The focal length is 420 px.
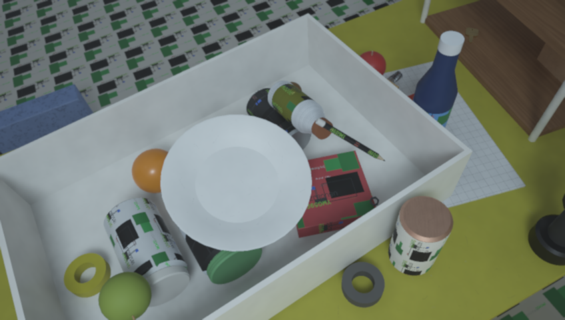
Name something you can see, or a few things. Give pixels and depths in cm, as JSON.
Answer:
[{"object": "pencil", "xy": [348, 139], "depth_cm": 61.0}, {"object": "box", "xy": [335, 195], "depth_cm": 65.9}]

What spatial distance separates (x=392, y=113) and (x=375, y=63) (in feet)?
0.486

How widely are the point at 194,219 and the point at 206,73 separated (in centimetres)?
29.6

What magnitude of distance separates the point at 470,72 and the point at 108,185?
0.723 metres

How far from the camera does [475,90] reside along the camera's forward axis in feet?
2.669

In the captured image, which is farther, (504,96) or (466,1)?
(466,1)

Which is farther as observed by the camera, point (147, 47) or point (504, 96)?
point (147, 47)

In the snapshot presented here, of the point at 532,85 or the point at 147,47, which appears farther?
the point at 147,47

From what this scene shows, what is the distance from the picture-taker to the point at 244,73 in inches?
31.39

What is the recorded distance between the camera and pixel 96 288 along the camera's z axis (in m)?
0.618

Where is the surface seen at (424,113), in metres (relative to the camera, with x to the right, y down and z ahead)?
(0.213, -0.069, 0.630)

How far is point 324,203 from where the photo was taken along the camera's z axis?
65.2 cm

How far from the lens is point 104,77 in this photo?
7.267ft

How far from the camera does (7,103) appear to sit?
215.5 cm

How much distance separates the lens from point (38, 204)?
729 millimetres

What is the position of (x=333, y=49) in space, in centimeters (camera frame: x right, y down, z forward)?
(9.2, -20.1, 76.2)

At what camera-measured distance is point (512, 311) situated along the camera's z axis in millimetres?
1388

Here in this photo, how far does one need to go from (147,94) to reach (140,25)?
196.8 cm
